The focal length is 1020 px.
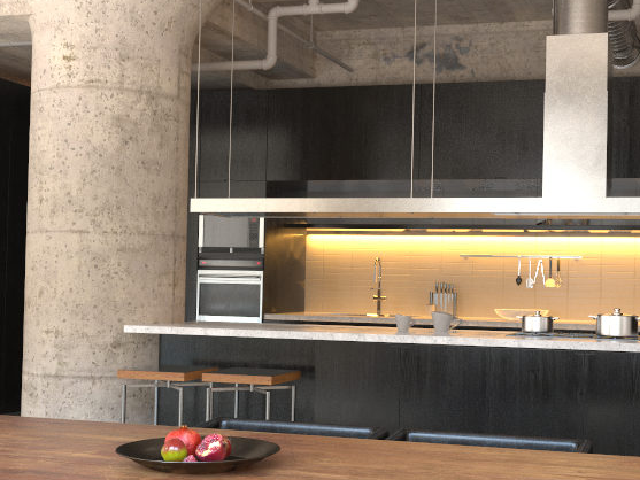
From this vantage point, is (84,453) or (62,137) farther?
(62,137)

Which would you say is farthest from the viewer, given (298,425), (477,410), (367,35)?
(367,35)

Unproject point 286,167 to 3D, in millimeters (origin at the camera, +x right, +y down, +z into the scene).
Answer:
(-297, -663, 9363)

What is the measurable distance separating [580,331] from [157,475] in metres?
6.27

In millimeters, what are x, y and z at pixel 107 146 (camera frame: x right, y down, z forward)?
(-1386, -613, 6862)

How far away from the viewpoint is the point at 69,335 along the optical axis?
6.82m

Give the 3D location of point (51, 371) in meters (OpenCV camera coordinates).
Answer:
(-1.75, 0.86, 6.86)

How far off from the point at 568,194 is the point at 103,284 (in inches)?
120

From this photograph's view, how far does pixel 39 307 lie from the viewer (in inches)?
273

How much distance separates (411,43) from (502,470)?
7.79 meters

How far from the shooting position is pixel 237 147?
955cm

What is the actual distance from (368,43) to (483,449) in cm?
762

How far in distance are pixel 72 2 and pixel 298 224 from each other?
12.0 ft

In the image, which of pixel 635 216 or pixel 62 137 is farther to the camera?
pixel 62 137

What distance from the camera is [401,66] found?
1009 cm

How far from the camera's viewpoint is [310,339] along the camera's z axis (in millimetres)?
6251

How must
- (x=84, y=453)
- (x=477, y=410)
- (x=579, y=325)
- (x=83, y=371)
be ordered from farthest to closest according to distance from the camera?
1. (x=579, y=325)
2. (x=83, y=371)
3. (x=477, y=410)
4. (x=84, y=453)

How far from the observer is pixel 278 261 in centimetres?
971

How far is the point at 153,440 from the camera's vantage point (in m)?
2.93

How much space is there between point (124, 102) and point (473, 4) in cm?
370

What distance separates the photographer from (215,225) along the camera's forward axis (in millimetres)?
9599

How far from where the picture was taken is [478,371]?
587 centimetres

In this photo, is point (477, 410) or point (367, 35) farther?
point (367, 35)
